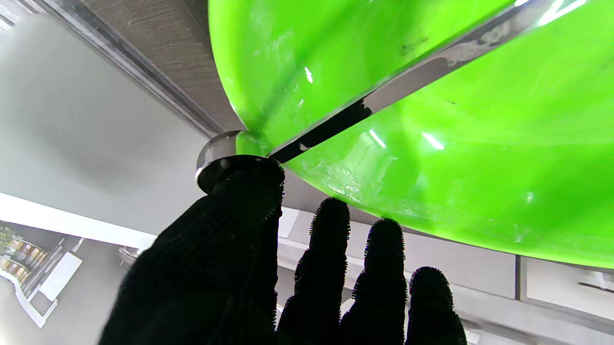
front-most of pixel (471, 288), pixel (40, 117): Pixel (40, 117).
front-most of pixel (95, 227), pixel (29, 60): Pixel (29, 60).
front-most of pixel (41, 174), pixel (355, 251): Pixel (41, 174).
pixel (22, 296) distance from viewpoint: 63.1cm.
